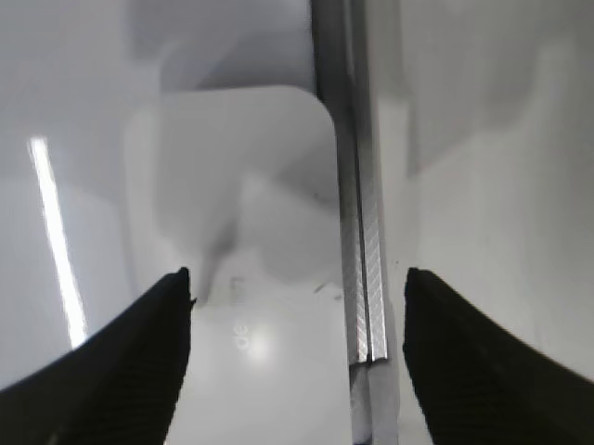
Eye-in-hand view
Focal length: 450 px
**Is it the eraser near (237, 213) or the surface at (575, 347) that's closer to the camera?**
The eraser near (237, 213).

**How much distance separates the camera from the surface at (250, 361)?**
About 5.4 in.

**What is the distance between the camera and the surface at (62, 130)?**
About 6.3 in.

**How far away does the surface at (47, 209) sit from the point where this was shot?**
About 6.6 in.

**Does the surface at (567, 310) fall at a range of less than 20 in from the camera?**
Yes.

